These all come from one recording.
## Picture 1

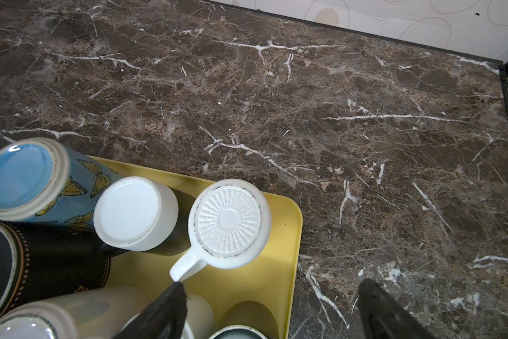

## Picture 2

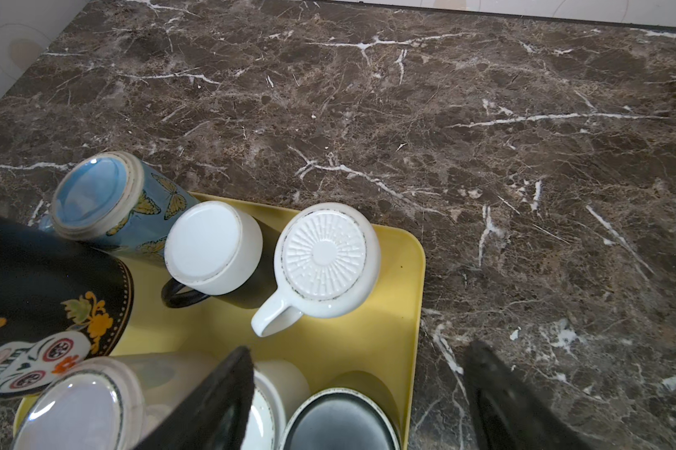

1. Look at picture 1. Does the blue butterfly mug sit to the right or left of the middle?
left
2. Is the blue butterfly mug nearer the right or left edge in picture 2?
left
